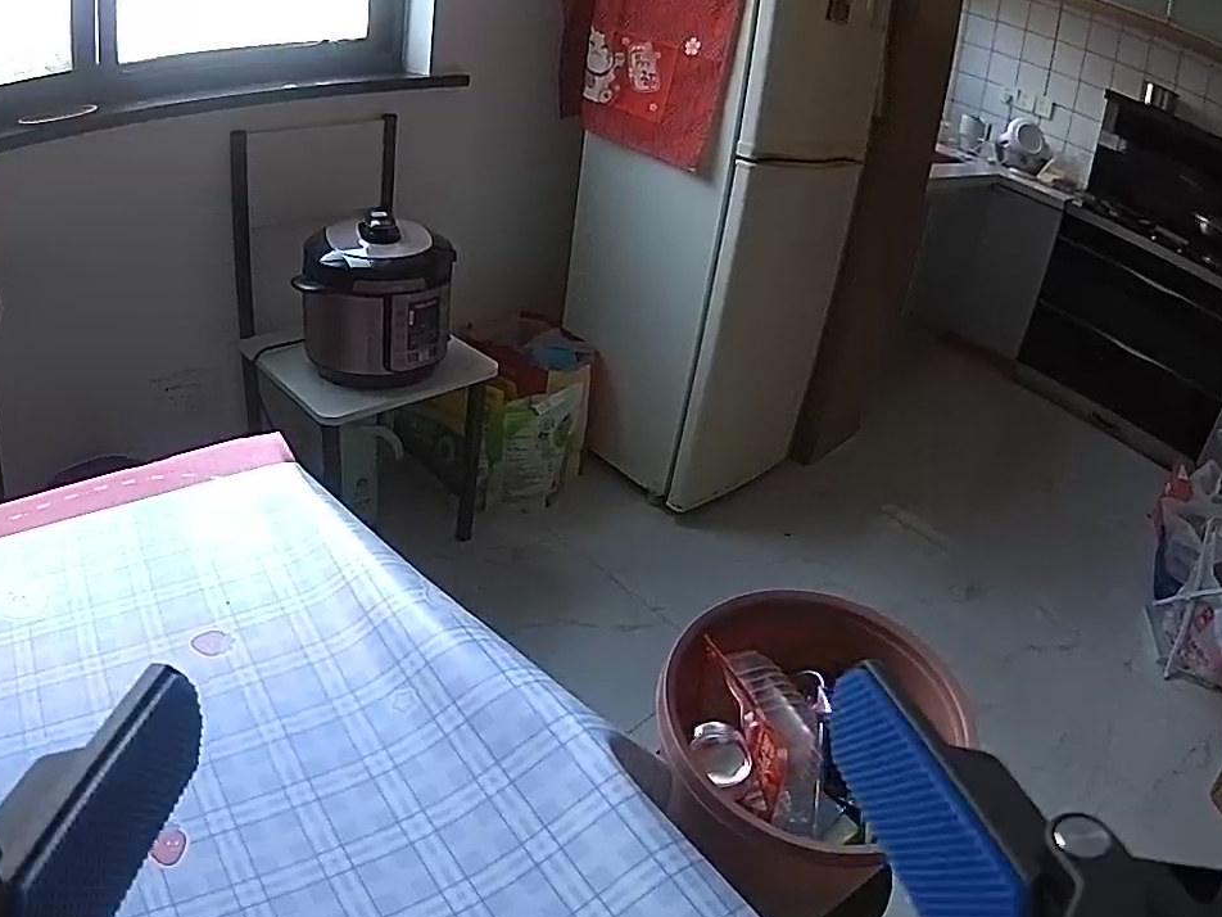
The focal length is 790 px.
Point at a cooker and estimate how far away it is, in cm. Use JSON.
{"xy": [378, 276], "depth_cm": 128.8}
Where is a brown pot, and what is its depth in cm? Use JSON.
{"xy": [791, 879], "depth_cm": 46.7}
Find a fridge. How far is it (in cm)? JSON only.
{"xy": [698, 281], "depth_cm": 161.0}
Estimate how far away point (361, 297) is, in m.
1.305
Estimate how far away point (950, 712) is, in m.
0.551
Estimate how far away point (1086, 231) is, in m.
2.412
